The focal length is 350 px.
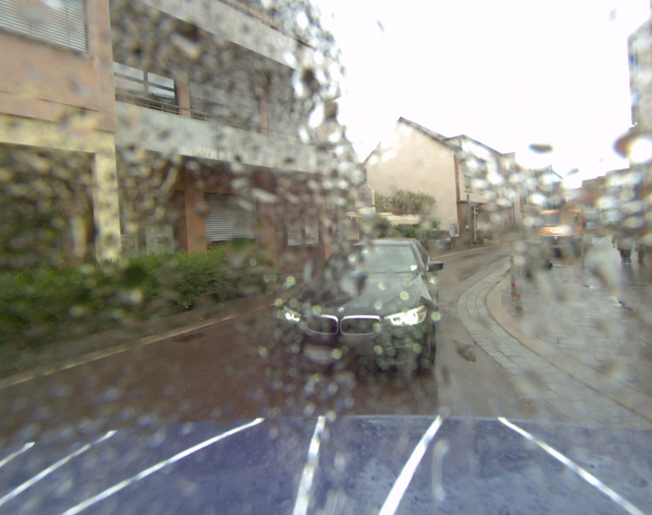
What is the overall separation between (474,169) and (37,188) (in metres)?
29.0

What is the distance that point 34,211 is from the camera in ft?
25.8

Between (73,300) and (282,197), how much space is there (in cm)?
889

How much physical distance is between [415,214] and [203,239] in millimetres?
19175

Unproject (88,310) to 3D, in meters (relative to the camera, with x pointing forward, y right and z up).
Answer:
(5.22, -3.53, -0.78)

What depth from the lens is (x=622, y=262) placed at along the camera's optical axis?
12.7m

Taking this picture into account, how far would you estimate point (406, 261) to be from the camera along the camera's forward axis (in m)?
5.96

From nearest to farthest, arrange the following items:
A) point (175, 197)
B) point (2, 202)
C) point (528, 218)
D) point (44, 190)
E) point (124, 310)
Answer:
1. point (124, 310)
2. point (2, 202)
3. point (44, 190)
4. point (175, 197)
5. point (528, 218)

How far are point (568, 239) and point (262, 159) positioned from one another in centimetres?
1436

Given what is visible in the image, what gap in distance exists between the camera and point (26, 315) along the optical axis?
181 inches

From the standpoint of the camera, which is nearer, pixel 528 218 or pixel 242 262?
pixel 242 262

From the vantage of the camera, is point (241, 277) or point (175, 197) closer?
point (241, 277)

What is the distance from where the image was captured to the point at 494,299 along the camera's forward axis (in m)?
7.65

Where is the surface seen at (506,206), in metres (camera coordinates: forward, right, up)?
(36.21, 18.70, 5.28)

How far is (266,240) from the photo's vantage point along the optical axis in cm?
1269

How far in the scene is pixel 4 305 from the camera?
4.42 metres

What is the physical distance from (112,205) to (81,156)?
98cm

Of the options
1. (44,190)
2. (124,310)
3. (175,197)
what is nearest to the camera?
(124,310)

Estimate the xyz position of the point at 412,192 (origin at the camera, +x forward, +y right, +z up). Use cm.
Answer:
(2624, 654, 488)

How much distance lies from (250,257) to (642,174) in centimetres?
1774

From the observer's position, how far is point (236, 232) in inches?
470

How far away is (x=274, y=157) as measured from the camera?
433 inches
